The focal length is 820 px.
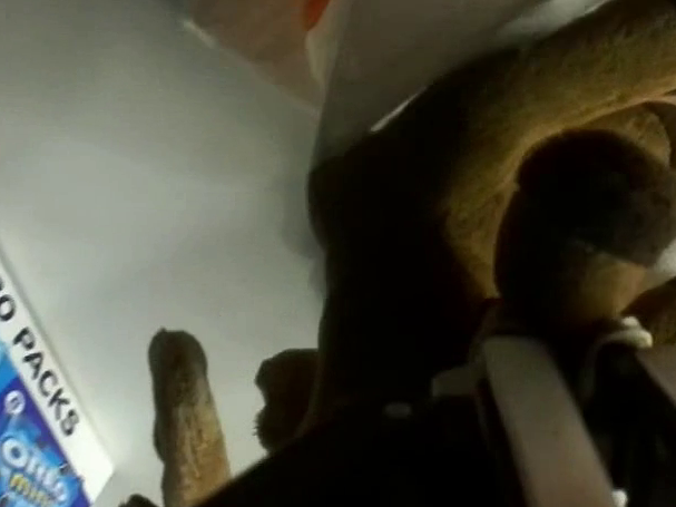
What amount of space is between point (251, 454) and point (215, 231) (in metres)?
0.180

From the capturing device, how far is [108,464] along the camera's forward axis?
659 millimetres

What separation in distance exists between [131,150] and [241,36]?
144 millimetres

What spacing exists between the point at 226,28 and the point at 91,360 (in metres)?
0.302

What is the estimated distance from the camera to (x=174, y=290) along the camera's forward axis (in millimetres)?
569

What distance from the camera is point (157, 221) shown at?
1.798ft

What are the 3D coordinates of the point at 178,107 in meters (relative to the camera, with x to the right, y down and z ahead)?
(-0.097, -0.090, 0.508)

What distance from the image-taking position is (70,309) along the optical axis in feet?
1.972

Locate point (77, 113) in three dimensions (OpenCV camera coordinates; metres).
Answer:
(-0.163, -0.089, 0.529)

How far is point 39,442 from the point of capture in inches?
23.30

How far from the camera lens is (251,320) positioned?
0.563 m

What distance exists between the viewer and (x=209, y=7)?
1.368ft

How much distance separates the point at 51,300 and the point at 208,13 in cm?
27.6

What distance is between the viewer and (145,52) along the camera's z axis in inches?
19.59

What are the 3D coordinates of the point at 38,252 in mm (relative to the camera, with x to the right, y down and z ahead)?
(-207, -1, 587)

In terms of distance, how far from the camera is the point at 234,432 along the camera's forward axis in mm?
609

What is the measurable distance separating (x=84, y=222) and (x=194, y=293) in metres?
0.087

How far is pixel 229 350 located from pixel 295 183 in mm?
140
